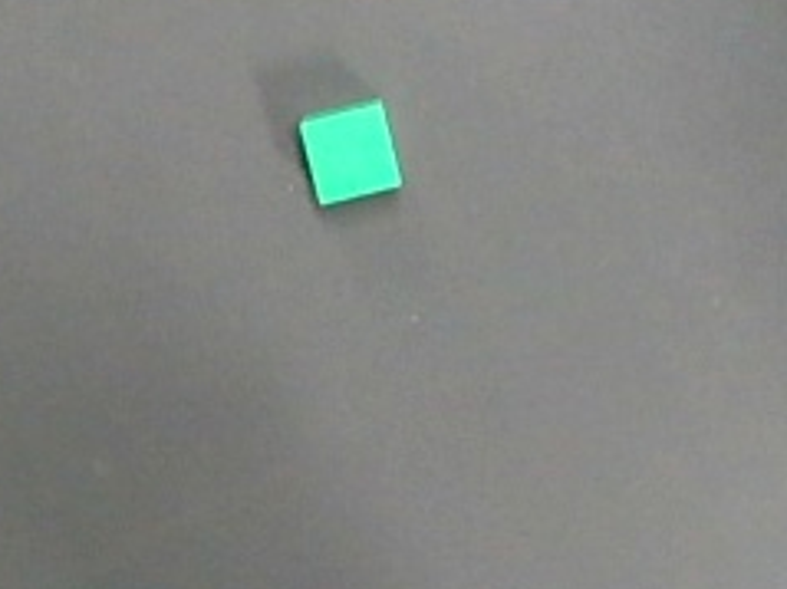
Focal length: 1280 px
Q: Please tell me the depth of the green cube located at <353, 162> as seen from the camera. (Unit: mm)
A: 527
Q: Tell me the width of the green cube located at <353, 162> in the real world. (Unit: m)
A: 0.037
